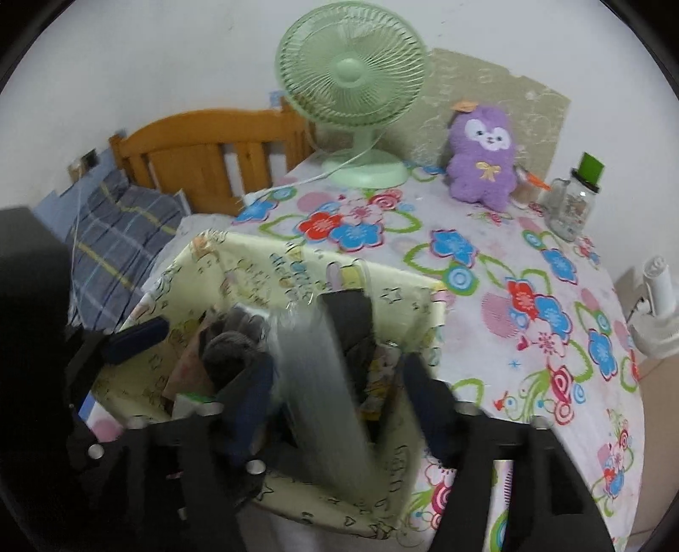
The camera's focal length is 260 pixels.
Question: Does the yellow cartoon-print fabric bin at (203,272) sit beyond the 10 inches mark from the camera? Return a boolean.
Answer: false

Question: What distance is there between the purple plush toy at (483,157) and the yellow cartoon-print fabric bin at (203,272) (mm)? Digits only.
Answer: 460

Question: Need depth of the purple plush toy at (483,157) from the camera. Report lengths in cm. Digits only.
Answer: 36.4

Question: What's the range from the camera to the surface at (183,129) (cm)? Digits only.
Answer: 57.7

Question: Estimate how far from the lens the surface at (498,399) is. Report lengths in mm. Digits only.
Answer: 198

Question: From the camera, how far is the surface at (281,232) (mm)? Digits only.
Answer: 349

